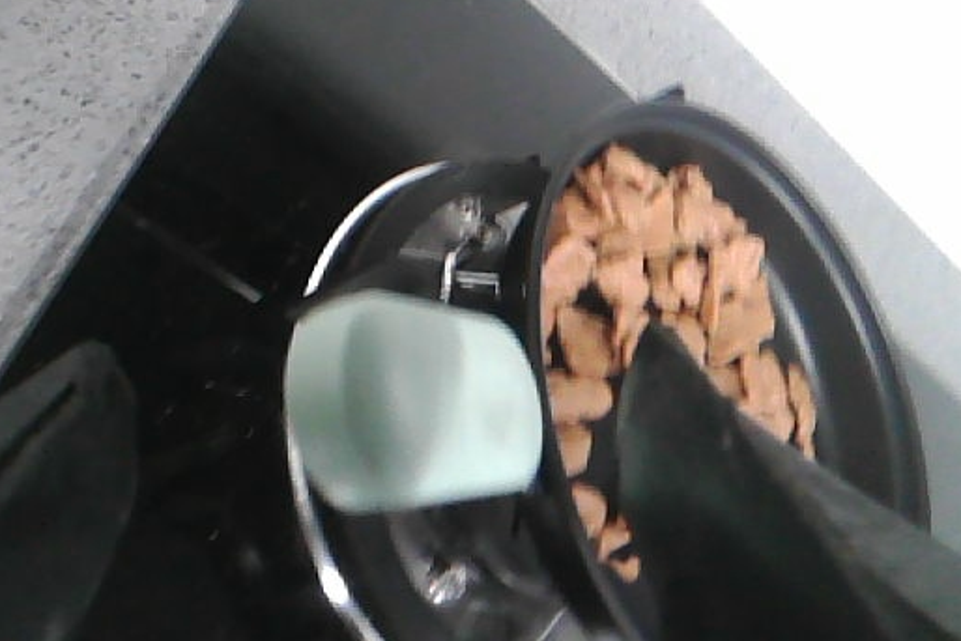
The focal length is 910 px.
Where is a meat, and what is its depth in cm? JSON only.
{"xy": [580, 397], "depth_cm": 22.7}
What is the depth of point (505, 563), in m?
0.246
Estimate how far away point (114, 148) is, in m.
0.251
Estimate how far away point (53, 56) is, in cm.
24.8
